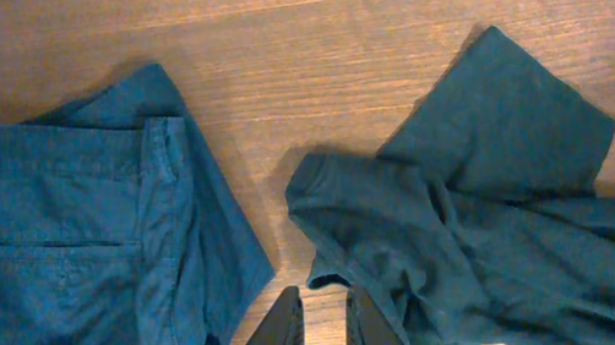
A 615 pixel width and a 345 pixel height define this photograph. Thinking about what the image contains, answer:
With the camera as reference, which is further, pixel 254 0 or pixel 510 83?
pixel 254 0

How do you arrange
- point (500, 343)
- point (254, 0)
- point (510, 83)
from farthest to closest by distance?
1. point (254, 0)
2. point (510, 83)
3. point (500, 343)

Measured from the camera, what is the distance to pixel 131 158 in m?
0.331

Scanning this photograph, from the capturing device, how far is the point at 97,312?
324mm

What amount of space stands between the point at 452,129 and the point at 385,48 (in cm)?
9.0

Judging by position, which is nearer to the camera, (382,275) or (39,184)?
(382,275)

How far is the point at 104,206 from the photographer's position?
33.7cm

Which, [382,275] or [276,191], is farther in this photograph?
[276,191]

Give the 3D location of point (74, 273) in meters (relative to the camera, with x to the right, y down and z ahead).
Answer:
(-0.188, 0.082, 0.331)

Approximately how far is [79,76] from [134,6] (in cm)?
8.3

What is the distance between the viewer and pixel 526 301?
0.293 metres

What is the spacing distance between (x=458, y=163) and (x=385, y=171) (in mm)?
61

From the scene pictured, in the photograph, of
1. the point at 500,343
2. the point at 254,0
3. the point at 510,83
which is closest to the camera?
the point at 500,343

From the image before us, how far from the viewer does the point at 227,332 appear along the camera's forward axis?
312 mm

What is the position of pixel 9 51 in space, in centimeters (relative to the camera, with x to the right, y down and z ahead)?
(-28.6, -11.6, 39.2)

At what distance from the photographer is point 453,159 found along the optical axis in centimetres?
31.3

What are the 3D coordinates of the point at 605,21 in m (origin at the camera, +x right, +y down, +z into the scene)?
(0.245, -0.124, 0.309)

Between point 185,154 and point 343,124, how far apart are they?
0.129 m

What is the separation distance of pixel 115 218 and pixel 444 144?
0.905ft

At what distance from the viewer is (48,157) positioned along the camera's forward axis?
33.7cm

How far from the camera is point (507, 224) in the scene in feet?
0.954

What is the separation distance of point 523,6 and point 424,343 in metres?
0.285

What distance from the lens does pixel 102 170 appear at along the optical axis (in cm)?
33.5
